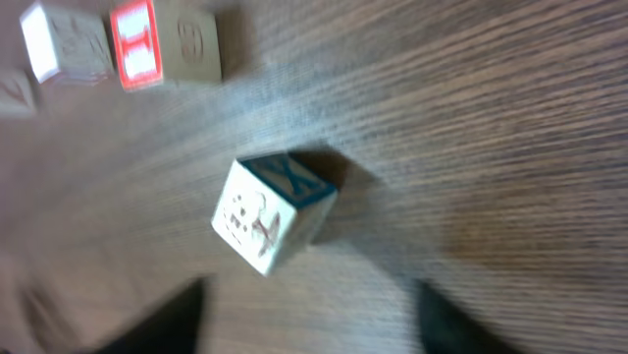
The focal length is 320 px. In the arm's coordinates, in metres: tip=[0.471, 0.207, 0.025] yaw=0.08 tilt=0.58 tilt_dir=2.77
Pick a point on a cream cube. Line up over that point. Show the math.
Cream cube: pixel (16, 89)
Spot straight below the gripper: (355, 252)
Gap right in the image ≈ -0.285 m
Gap up in the image ≈ 0.072 m
Image right, in the arm's axes = (cos(yaw), sin(yaw)) = (cos(0.08), sin(0.08)) = (0.997, 0.080)
Image up, in the arm's axes = (-sin(yaw), cos(yaw)) = (-0.080, 0.997)
Move = gap right × image right + gap up × image up = -0.285 × (0.997, 0.080) + 0.072 × (-0.080, 0.997) = (-0.290, 0.049) m
Goal = tip + move = (0.471, 0.207) + (-0.290, 0.049) = (0.181, 0.256) m
Length of the move = √((-0.290)² + 0.049²) = 0.294 m
Lined up to begin with (within 0.02 m)? 0.294 ≥ 0.02, so no
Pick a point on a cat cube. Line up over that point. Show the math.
Cat cube: pixel (64, 30)
Spot straight below the gripper: (355, 252)
Gap right in the image ≈ -0.158 m
Gap up in the image ≈ 0.096 m
Image right, in the arm's axes = (cos(yaw), sin(yaw)) = (cos(0.08), sin(0.08)) = (0.997, 0.080)
Image up, in the arm's axes = (-sin(yaw), cos(yaw)) = (-0.080, 0.997)
Move = gap right × image right + gap up × image up = -0.158 × (0.997, 0.080) + 0.096 × (-0.080, 0.997) = (-0.165, 0.083) m
Goal = tip + move = (0.471, 0.207) + (-0.165, 0.083) = (0.306, 0.290) m
Length of the move = √((-0.165)² + 0.083²) = 0.185 m
Lined up to begin with (within 0.02 m)? 0.185 ≥ 0.02, so no
